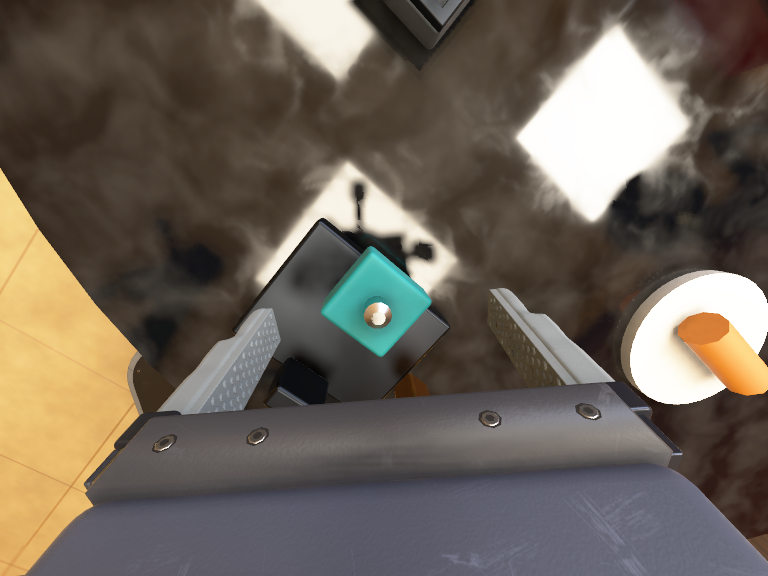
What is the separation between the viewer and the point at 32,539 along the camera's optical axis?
4.055 ft

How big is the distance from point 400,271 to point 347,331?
0.050 meters

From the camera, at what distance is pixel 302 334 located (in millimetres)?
216

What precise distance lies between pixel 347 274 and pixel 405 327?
4.9 cm

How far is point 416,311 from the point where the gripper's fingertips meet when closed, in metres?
0.034

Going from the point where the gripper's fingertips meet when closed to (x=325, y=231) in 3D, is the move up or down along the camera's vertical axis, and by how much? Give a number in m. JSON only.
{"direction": "up", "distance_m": 0.050}

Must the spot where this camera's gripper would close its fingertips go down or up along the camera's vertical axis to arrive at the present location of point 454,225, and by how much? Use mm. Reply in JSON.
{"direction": "up", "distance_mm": 60}

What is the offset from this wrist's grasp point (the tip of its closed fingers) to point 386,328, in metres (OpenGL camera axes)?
(0.003, -0.011, -0.029)

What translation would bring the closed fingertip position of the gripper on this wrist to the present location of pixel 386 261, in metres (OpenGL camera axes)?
(0.003, 0.030, -0.022)

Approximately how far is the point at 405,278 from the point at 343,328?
4.8 centimetres

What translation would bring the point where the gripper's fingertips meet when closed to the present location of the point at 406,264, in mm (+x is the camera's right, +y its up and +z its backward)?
(18, 32, -67)

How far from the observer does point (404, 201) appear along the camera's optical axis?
0.218 meters

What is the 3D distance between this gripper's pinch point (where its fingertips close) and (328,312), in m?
0.039

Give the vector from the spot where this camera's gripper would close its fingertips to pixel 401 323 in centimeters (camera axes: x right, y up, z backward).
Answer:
(1.2, -0.7, -2.8)

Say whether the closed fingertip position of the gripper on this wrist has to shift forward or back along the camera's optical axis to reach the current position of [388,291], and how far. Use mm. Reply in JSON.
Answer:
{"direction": "forward", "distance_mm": 22}

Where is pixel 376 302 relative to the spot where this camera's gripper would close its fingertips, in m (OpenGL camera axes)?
(-0.003, 0.006, -0.011)

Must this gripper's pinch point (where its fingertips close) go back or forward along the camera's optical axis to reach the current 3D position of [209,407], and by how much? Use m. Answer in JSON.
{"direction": "back", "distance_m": 0.062}

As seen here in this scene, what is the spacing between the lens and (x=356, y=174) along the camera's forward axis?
0.689 feet

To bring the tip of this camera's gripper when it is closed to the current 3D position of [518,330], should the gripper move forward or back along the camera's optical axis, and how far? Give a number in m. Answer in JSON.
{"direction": "back", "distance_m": 0.039}

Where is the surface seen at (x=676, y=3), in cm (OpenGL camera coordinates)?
(18.4, 17.9, -19.6)
